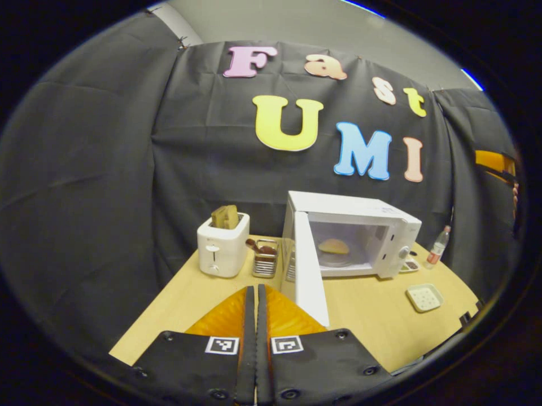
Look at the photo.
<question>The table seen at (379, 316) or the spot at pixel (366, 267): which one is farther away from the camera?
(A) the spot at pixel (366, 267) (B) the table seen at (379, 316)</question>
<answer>A</answer>
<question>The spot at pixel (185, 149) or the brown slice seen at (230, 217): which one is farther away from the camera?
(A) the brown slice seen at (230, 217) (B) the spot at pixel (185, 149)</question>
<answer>B</answer>
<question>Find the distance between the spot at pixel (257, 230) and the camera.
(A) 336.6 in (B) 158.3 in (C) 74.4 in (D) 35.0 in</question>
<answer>D</answer>
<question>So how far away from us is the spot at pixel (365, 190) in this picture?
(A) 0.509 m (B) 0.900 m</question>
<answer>B</answer>
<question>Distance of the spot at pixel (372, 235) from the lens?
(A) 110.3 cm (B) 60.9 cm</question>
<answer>B</answer>
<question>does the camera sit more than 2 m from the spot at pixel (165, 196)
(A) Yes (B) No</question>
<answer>B</answer>
